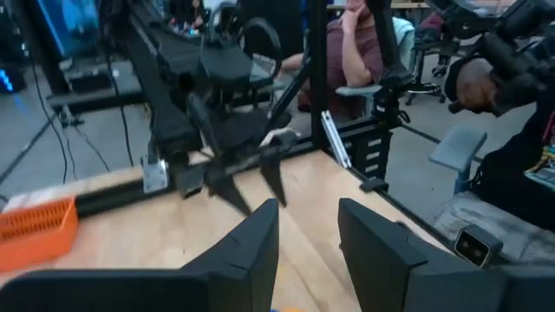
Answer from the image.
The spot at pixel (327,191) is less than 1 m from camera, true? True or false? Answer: true
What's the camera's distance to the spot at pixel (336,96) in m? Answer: 1.5
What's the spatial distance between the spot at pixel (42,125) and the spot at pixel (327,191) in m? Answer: 4.2
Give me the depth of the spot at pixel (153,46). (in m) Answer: 0.4
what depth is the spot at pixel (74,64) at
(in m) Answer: 0.9
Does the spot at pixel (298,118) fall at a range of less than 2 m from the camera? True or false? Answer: true
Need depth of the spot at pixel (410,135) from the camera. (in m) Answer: 2.6
